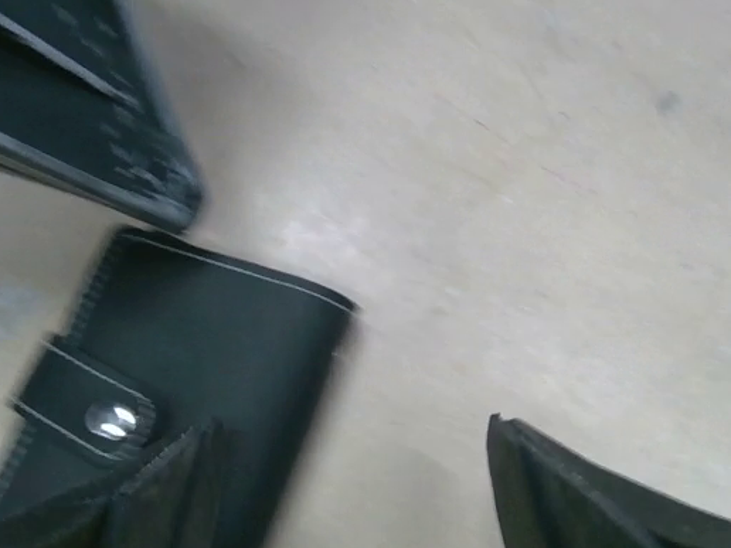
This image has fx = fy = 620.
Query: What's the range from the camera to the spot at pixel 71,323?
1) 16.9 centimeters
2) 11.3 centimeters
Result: 1
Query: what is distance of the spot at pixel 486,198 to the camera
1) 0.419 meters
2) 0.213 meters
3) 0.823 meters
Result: 2
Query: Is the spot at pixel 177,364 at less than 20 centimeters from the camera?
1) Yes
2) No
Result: 1
